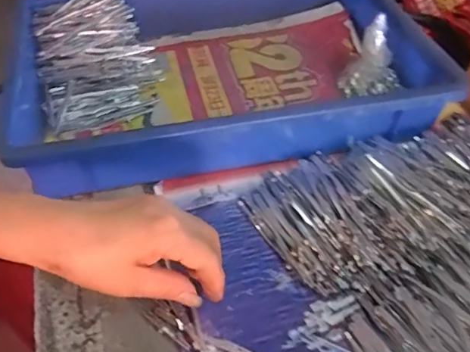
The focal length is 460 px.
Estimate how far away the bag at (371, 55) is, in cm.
51.4
